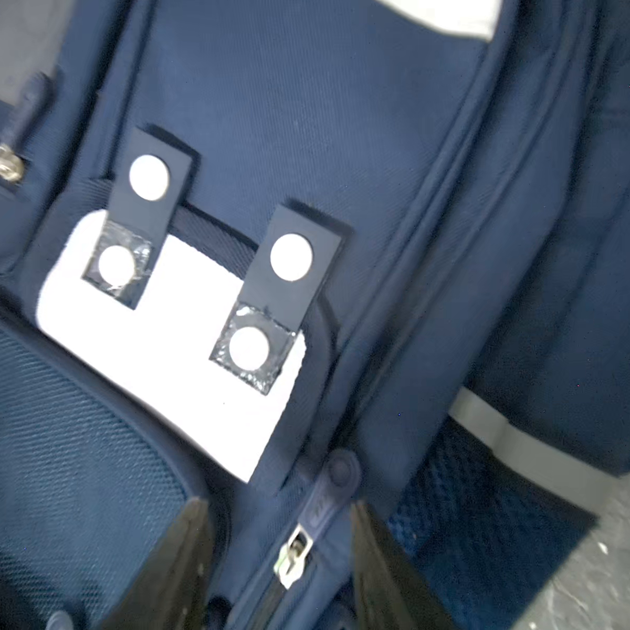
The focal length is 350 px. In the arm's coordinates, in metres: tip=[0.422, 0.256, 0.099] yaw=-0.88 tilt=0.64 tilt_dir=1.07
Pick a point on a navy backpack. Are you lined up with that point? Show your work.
Navy backpack: at (277, 261)
Spot straight below the gripper: (306, 488)
Gap right in the picture ~ -0.009 m
Gap up in the picture ~ 0.071 m
Picture right, in the arm's axes = (cos(yaw), sin(yaw)) = (cos(-0.88), sin(-0.88)) = (0.637, -0.771)
Picture up, in the arm's axes = (-sin(yaw), cos(yaw)) = (0.771, 0.637)
Move = gap right * picture right + gap up * picture up = -0.009 * (0.637, -0.771) + 0.071 * (0.771, 0.637) = (0.049, 0.052) m
Target = tip + move = (0.422, 0.256) + (0.049, 0.052) = (0.471, 0.308) m
Length of the move = sqrt(0.049**2 + 0.052**2) = 0.071 m
Lined up (within 0.02 m)? 0.071 >= 0.02, so no
